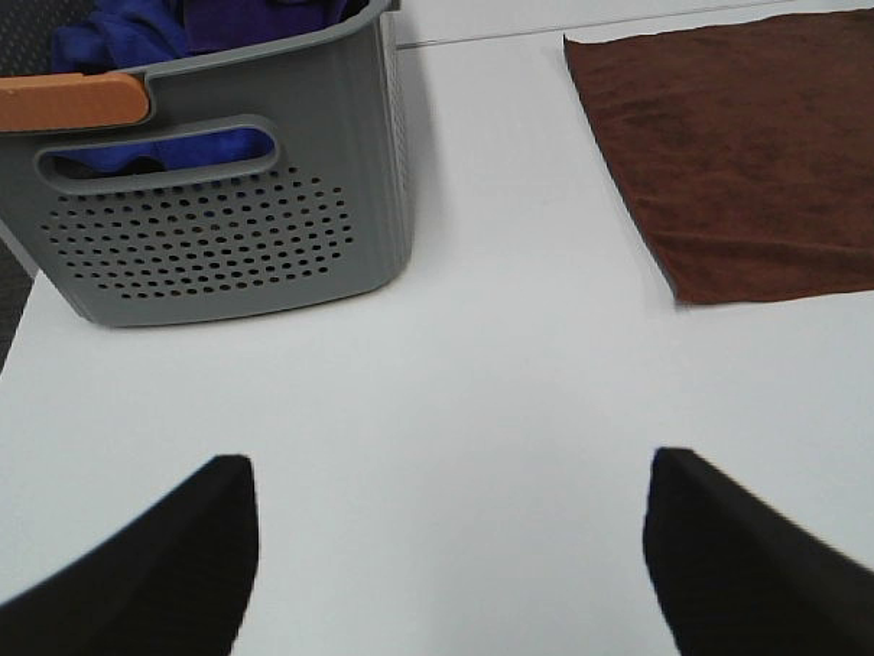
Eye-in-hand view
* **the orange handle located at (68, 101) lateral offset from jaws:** left: 166 mm
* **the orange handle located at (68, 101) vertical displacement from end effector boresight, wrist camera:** up: 47 mm
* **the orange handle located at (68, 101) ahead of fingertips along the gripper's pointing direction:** 236 mm
